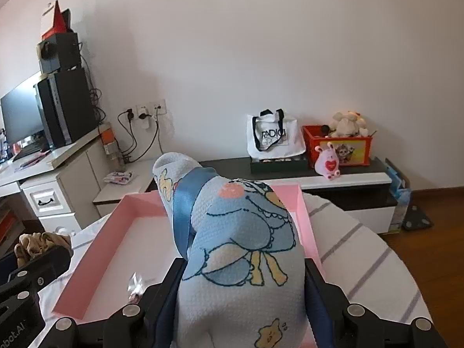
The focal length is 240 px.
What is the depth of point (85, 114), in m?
1.098
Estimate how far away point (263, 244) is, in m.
0.092
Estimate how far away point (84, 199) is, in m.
1.071
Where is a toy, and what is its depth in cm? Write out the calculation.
Pixel: (328, 163)
Opposite edges: (325, 148), (327, 179)
Span in the image = sqrt((327 - 325)**2 + (179 - 148)**2) = 31 px
Physical span ~ 15.1 cm
Distance from the camera = focal length * physical span / span in the image = 240 * 15.1 / 31 = 116.9 cm
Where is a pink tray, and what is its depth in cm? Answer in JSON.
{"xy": [96, 290], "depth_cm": 28.0}
